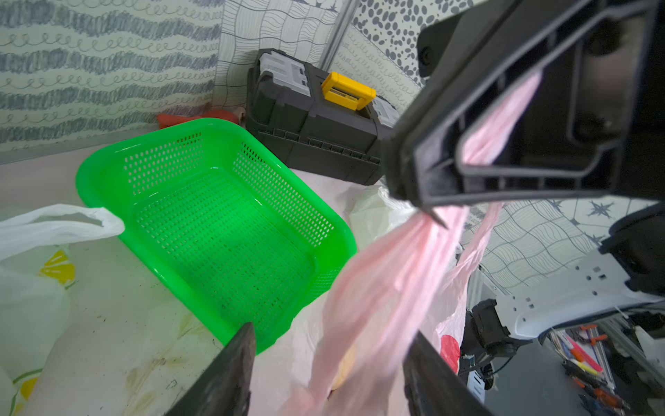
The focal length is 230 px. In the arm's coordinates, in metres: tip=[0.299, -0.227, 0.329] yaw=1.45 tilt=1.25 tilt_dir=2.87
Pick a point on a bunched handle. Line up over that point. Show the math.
Bunched handle: at (406, 260)
Spot straight below the gripper: (328, 334)
Error right in the image ≈ 0.003 m
Error up in the image ≈ 0.007 m
Image right, in the arm's axes = (cos(yaw), sin(yaw)) = (cos(1.45), sin(1.45)) = (0.121, 0.993)
Image up, in the arm's axes = (-sin(yaw), cos(yaw)) = (-0.993, 0.121)
Move = error right × image right + error up × image up = 0.003 × (0.121, 0.993) + 0.007 × (-0.993, 0.121) = (-0.007, 0.004) m
New position = tip + move = (0.299, -0.227) + (-0.007, 0.004) = (0.292, -0.223) m
Length of the move = √((-0.007)² + 0.004²) = 0.008 m
Lined up already (within 0.02 m)? 0.008 < 0.02, so yes
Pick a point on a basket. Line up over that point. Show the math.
Basket: at (154, 137)
Spot straight below the gripper: (328, 334)
Error right in the image ≈ -0.203 m
Error up in the image ≈ 0.290 m
Image right, in the arm's axes = (cos(yaw), sin(yaw)) = (cos(1.45), sin(1.45)) = (0.121, 0.993)
Image up, in the arm's axes = (-sin(yaw), cos(yaw)) = (-0.993, 0.121)
Move = error right × image right + error up × image up = -0.203 × (0.121, 0.993) + 0.290 × (-0.993, 0.121) = (-0.313, -0.166) m
New position = tip + move = (0.299, -0.227) + (-0.313, -0.166) = (-0.014, -0.393) m
Length of the move = √((-0.313)² + (-0.166)²) = 0.354 m
Lined up already (within 0.02 m)? 0.354 ≥ 0.02, so no
